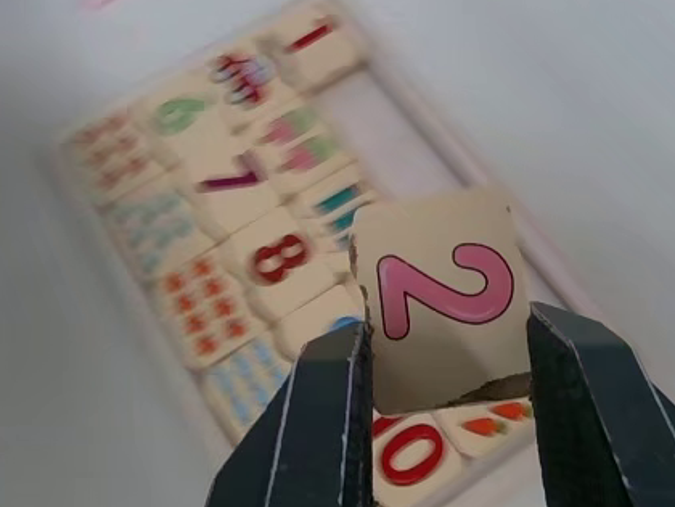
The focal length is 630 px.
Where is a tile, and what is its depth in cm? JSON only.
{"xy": [439, 264], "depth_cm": 9.9}
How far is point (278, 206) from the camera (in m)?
0.220
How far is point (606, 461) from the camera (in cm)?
6.5
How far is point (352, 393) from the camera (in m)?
0.076
